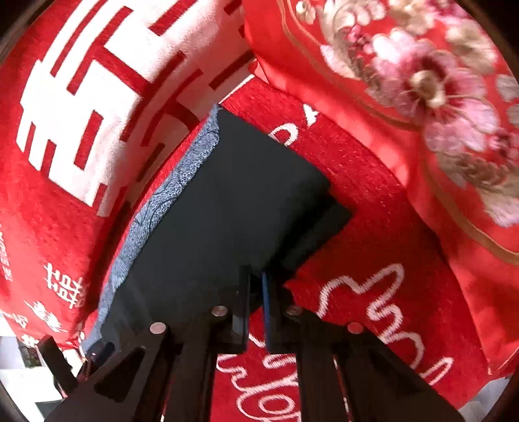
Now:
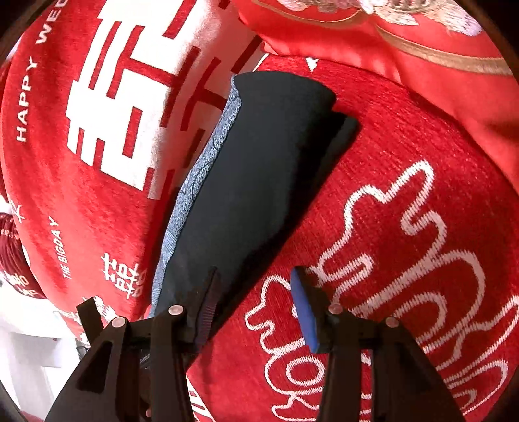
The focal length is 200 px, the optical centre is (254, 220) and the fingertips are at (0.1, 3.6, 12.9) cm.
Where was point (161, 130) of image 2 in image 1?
[120, 143]
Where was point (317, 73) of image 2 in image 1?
[314, 131]
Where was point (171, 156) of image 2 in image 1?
[126, 173]
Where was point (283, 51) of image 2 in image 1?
[277, 84]
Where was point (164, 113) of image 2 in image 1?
[127, 125]
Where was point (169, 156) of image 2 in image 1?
[124, 173]
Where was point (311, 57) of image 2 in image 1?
[311, 106]
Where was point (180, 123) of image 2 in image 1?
[141, 138]
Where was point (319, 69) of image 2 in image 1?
[317, 126]
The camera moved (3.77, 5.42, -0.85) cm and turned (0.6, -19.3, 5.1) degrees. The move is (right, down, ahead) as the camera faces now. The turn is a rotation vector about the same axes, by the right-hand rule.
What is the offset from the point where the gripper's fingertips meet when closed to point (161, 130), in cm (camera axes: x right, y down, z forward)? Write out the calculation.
Same point in image 1: (120, 143)
Lens distortion: too large to triangulate
Depth ≈ 26.3 cm
Right of the camera ≈ -14.5 cm
Down from the camera ≈ -14.1 cm
From the fingertips = (right, down, depth) − fingertips = (-14.5, -14.1, 26.3) − (0.1, 3.6, 12.9) = (-14.6, -17.7, 13.4) cm
Between the fingers? no
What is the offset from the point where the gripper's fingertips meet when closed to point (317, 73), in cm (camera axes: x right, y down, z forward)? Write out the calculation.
Same point in image 1: (314, 131)
Lens distortion: too large to triangulate
Depth ≈ 13.6 cm
Right of the camera ≈ 5.6 cm
Down from the camera ≈ -13.2 cm
From the fingertips = (right, down, depth) − fingertips = (5.6, -13.2, 13.6) − (0.1, 3.6, 12.9) = (5.5, -16.8, 0.7) cm
Between the fingers? no
